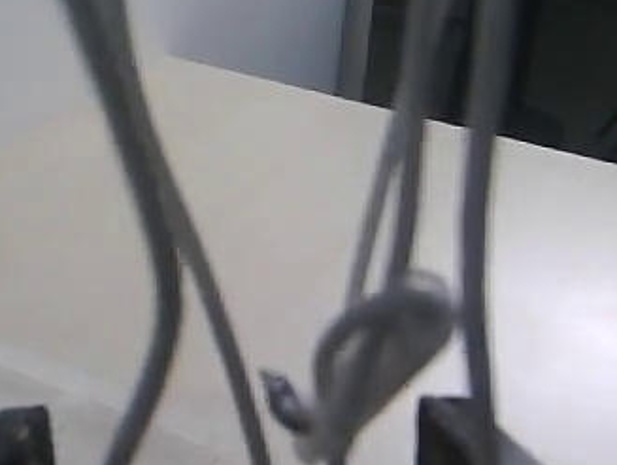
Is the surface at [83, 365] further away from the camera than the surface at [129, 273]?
No
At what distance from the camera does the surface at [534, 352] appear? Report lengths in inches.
It's about 25.3 inches away.
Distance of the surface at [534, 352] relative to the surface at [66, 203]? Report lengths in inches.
approx 15.2 inches
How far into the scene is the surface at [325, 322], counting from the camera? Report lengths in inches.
I'd say 25.6 inches.
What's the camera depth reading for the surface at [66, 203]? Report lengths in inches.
Roughly 29.9 inches.
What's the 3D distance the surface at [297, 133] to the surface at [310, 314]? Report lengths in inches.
The distance is about 12.1 inches.
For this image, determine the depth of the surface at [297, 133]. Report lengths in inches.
Maybe 36.3 inches.
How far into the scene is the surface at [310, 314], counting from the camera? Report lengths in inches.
It's about 25.8 inches away.
